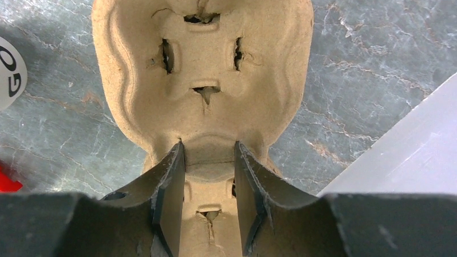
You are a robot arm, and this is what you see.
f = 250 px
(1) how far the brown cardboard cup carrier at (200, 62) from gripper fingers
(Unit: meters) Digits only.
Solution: 0.058
